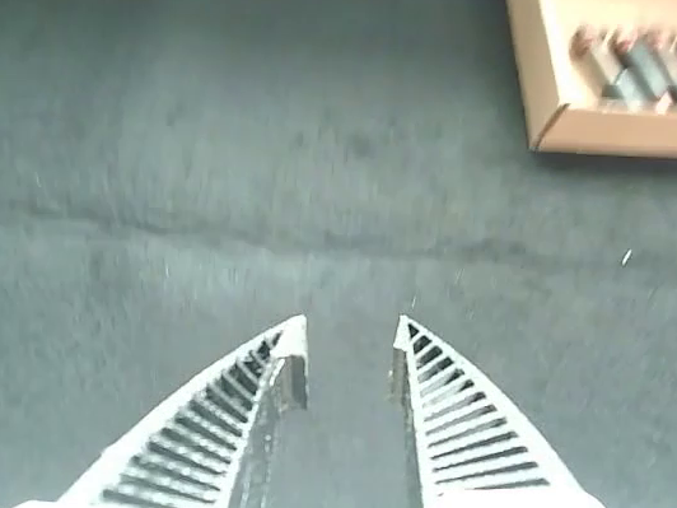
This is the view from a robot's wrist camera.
How far back from the lens is the box wall at [649, 135], in cm? Format: JSON

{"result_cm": 30.7}

I'm checking: the sleeved bolts at [668, 70] further than 70 centimetres from the camera? Format: JSON

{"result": false}

Tell me the distance from the viewpoint to the surface at [312, 377]. I need it in cm. Format: JSON

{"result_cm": 25.1}

How far is the box wall at [649, 135] to the sleeved bolts at [668, 70], in cm? Format: JSON

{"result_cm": 4.8}

is the camera less than 70 centimetres away from the surface at [545, 238]
Format: JSON

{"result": true}

Is the camera more than 10 centimetres away from the surface at [149, 451]? Format: JSON

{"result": false}

How far do you reckon the surface at [312, 377] is from the surface at [149, 451], in cm? Format: JSON

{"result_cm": 16.8}

